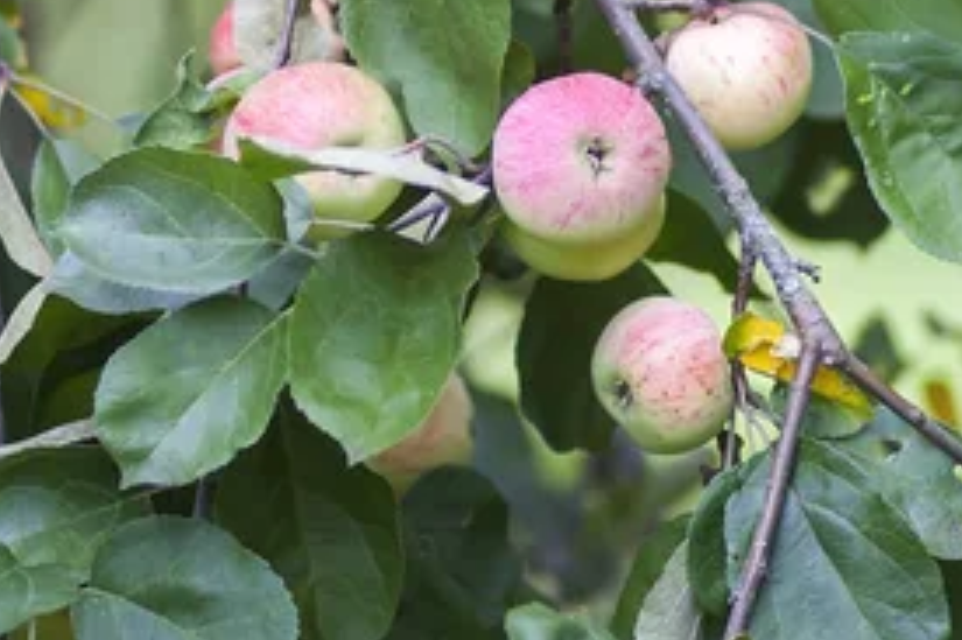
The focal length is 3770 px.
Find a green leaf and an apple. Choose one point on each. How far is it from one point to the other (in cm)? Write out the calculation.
Green leaf: at (432, 5), depth ≈ 114.2 cm
Apple: at (582, 176), depth ≈ 109.0 cm
Difference across the image ≈ 6.3 cm
Depth difference = 114.2 − 109.0 = 5.2 cm
Straight-line distance = √(difference across the image² + depth difference²) = √(6.3² + 5.2²) = 8.2 cm
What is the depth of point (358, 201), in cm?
110.0
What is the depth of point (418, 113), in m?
1.140
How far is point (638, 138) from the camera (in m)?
1.101
